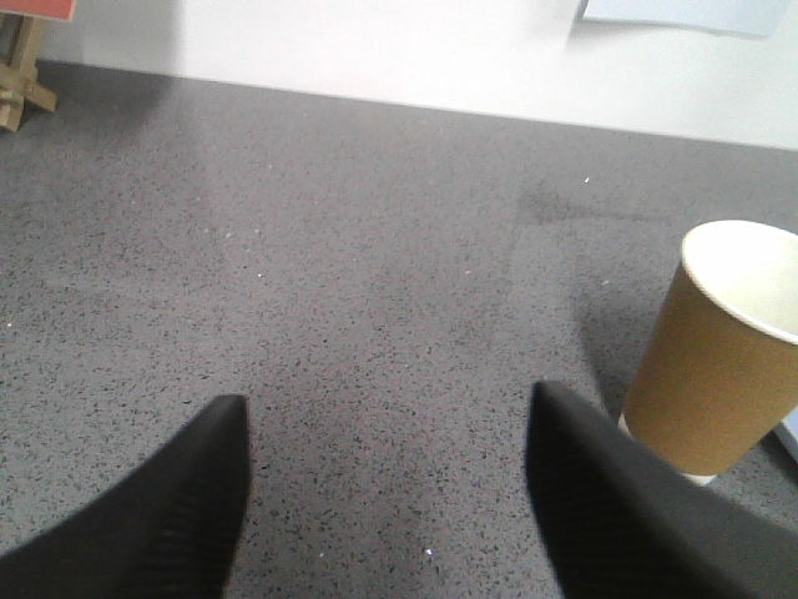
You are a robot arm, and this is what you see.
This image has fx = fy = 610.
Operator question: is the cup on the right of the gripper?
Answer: yes
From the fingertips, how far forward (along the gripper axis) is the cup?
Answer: 14.0 cm
